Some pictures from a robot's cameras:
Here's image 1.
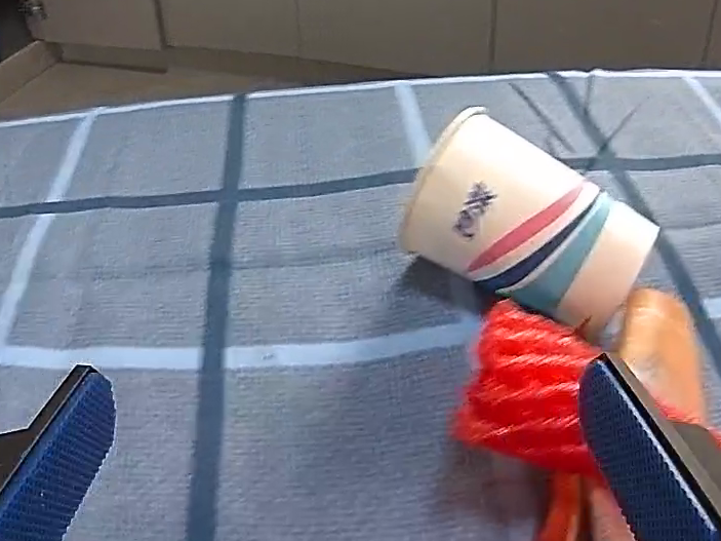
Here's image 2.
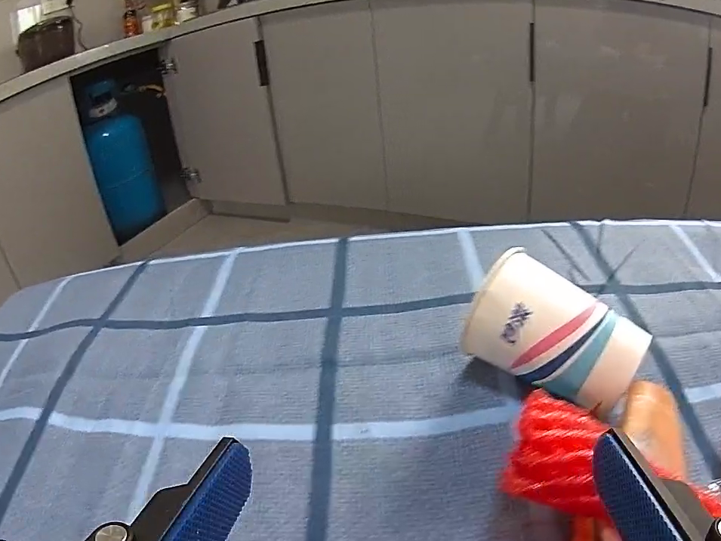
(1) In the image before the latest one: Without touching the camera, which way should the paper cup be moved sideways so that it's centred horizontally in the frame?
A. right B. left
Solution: B. left
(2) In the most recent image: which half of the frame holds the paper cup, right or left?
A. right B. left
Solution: A. right
